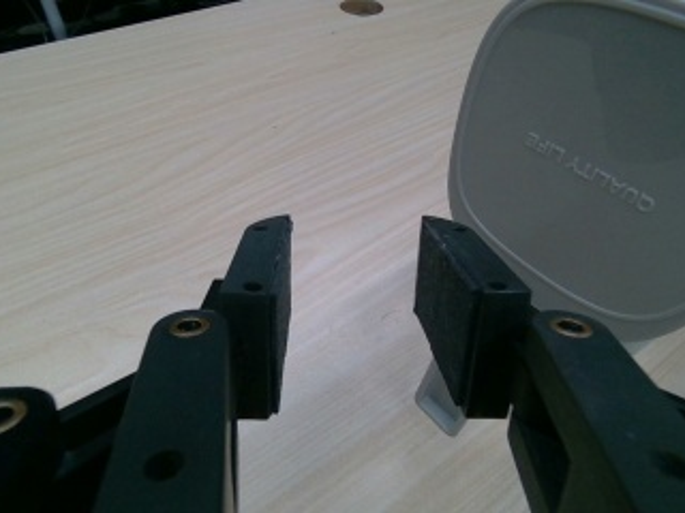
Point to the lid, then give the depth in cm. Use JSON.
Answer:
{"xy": [621, 159], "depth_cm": 10.2}

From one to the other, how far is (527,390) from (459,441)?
5.69 inches

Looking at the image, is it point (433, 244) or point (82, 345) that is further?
point (82, 345)

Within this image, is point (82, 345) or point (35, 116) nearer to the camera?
point (82, 345)

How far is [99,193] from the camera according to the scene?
299 mm

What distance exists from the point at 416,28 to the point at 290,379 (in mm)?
411

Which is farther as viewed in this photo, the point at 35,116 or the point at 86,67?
the point at 86,67

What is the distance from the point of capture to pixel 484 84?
11.7 cm

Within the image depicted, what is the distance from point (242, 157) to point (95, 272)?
0.129 m

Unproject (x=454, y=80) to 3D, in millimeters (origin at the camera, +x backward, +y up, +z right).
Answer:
(-422, 159, 101)

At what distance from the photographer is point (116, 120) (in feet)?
1.159

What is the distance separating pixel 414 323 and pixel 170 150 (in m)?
0.215

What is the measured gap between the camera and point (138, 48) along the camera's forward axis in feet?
1.416

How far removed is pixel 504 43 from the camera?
0.109 meters

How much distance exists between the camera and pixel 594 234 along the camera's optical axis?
0.380 feet

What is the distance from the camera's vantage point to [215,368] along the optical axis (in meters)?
0.066

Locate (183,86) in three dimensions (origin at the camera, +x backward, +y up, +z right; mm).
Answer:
(-391, 145, -136)

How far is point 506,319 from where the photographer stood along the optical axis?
0.083m
